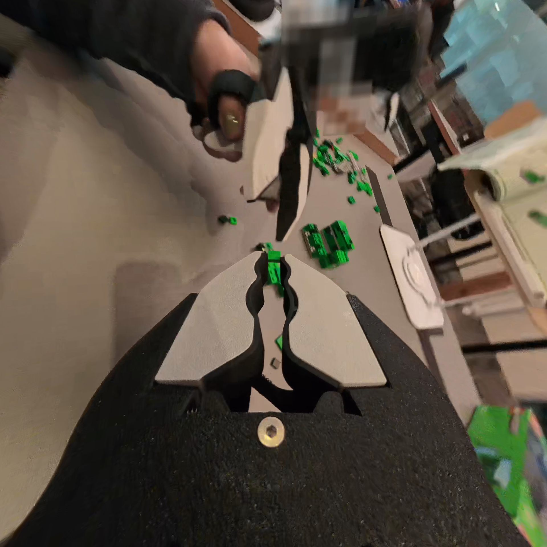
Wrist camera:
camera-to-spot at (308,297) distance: 93 mm
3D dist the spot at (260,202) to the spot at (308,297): 234 mm
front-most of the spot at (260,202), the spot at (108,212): the spot at (108,212)
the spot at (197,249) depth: 223 mm
